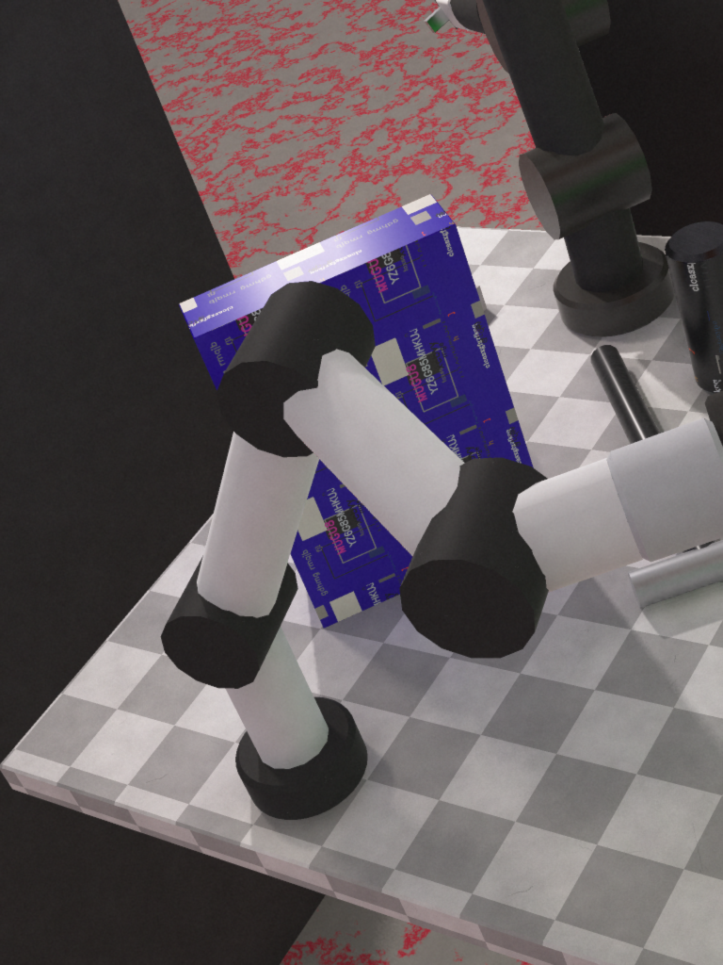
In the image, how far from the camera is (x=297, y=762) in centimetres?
113.3

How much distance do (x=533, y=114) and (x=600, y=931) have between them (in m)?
0.685

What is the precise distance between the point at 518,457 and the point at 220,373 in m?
0.243

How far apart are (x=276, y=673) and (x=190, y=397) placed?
0.872m

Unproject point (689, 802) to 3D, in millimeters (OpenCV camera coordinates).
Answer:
(204, 199, 1055)

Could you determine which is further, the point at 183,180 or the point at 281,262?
the point at 183,180

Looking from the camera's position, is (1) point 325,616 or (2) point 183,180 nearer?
(1) point 325,616

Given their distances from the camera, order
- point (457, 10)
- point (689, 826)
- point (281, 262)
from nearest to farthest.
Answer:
point (689, 826), point (281, 262), point (457, 10)

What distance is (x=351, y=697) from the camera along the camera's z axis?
4.004 feet

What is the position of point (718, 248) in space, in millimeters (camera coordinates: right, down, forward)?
(269, -176, 1277)

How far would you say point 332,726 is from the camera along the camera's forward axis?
1.153 meters

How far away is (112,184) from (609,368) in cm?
64.7

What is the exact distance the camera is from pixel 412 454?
2.735 feet

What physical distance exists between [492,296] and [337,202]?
2261 millimetres

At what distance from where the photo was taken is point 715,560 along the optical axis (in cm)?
117.9

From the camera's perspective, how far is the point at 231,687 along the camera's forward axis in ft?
3.527

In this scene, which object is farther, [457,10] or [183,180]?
[183,180]

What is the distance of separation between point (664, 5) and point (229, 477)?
3.156 feet

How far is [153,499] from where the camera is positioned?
1.894 meters

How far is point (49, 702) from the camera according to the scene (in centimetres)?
180.1

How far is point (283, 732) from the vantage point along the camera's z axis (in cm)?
111.5

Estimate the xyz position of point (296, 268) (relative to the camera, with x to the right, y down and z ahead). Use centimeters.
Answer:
(-4.5, -14.6, 115.7)

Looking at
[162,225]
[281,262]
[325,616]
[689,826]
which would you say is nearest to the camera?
[689,826]
